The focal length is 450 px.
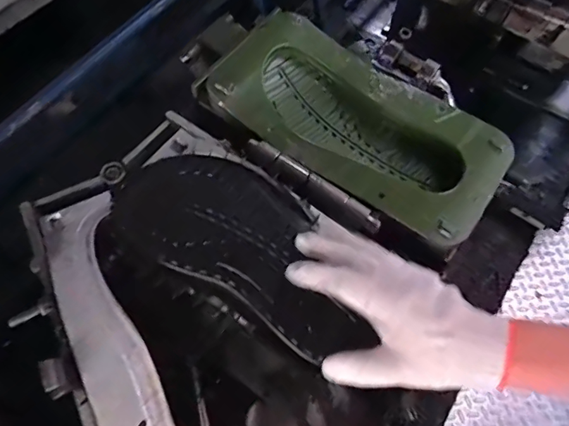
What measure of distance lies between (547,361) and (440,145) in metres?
0.257

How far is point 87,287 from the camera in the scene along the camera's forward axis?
403 millimetres

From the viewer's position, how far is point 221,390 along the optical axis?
1.699 ft

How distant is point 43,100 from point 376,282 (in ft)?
1.092

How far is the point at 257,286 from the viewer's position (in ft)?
1.253

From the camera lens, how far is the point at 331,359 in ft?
1.140

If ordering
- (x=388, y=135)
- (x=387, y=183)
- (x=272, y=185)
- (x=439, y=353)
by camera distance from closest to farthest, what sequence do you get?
(x=439, y=353)
(x=272, y=185)
(x=387, y=183)
(x=388, y=135)

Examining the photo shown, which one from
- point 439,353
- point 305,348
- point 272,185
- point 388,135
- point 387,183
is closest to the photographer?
point 439,353

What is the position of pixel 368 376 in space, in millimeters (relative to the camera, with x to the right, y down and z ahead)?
(62, 120, 334)

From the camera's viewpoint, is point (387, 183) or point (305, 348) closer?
point (305, 348)

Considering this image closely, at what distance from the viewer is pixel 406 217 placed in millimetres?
452

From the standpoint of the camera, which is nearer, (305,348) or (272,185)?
(305,348)

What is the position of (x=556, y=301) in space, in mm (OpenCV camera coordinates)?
(737, 240, 1246)

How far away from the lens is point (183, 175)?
43.0cm

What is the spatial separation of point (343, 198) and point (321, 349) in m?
0.155

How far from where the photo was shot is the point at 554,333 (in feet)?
1.061

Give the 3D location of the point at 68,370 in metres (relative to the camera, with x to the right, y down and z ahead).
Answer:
(-0.182, 0.132, 0.376)

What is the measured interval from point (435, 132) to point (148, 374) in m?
0.383

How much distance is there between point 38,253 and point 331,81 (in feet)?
1.227

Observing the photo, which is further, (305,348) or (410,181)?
(410,181)

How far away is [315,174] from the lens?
461 millimetres

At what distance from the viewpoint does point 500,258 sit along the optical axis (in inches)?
24.22

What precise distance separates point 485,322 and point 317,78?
0.346 m
